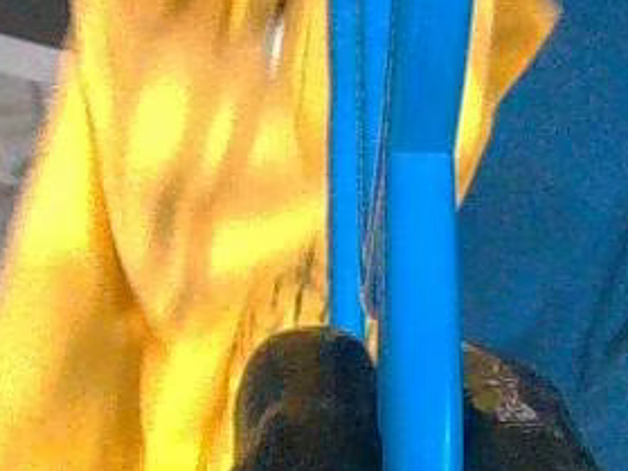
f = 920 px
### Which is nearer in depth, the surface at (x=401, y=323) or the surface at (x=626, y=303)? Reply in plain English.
Between the surface at (x=401, y=323) and the surface at (x=626, y=303), the one that comes first in depth is the surface at (x=401, y=323).

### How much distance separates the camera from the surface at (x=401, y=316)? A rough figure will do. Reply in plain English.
The surface at (x=401, y=316) lies at roughly 7 centimeters from the camera.

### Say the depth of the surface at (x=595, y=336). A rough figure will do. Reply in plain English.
Along the camera's viewing axis, the surface at (x=595, y=336) is 99 centimeters out.

